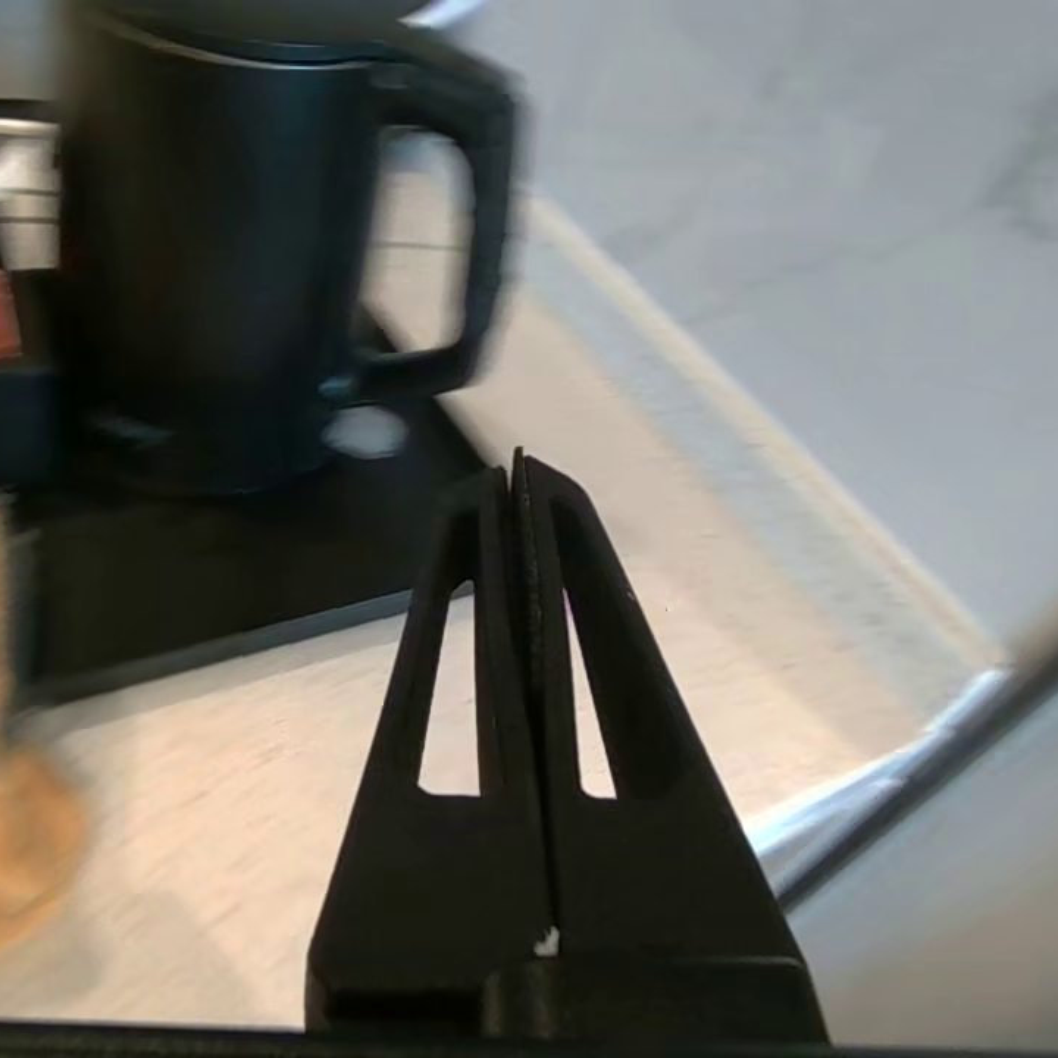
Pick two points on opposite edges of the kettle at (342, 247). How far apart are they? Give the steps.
Physical span ≈ 16.4 cm
Edge pixels: (60, 247), (504, 247)
Span in the image = 504 − 60 = 444 px
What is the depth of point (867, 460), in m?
0.426
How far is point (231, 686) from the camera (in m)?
0.343
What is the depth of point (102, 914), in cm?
27.6
